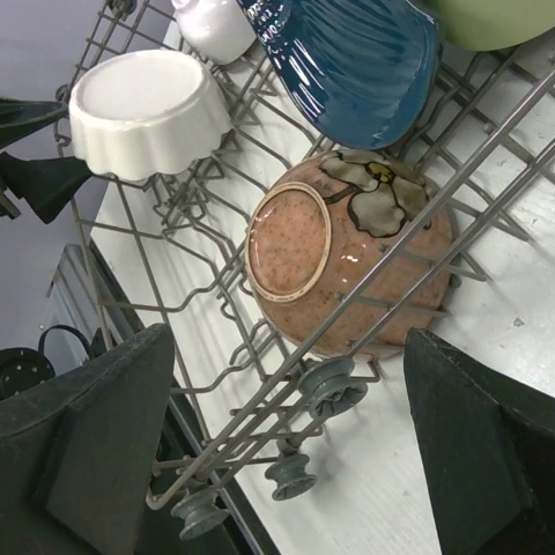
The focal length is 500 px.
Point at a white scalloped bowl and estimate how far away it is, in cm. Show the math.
Location: (149, 118)
Edge pixels: (71, 127), (222, 101)
Apparent size = sqrt((222 - 71)**2 + (127 - 101)**2) = 153 px
Physical size ~ 12.4 cm
Distance from the camera = focal length * physical size / apparent size = 500 * 12.4 / 153 = 40.5 cm
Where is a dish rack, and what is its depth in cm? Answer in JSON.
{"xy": [306, 387], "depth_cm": 23.1}
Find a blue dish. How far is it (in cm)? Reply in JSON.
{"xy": [350, 49], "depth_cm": 28.7}
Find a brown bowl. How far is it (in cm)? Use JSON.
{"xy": [333, 213], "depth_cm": 25.2}
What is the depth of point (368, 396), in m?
0.31
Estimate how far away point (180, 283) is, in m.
0.48
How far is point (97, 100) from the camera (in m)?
0.40
